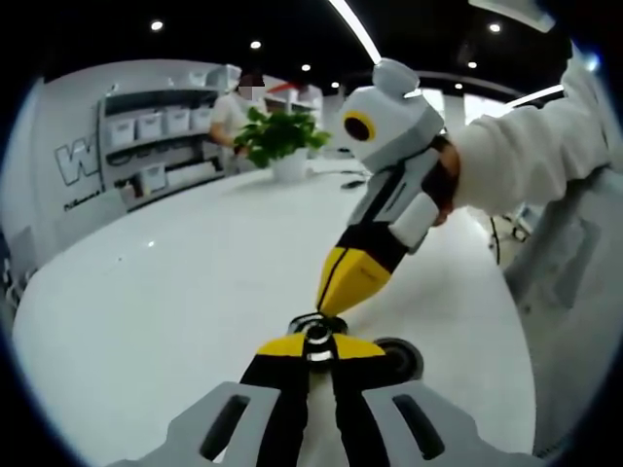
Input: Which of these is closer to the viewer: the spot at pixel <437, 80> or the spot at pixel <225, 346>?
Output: the spot at pixel <225, 346>
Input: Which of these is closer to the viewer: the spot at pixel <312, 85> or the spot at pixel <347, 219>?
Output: the spot at pixel <347, 219>
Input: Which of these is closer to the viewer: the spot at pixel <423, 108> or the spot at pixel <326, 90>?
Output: the spot at pixel <423, 108>
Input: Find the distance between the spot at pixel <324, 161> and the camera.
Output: 157 cm
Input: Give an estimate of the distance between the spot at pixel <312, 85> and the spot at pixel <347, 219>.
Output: 490 cm
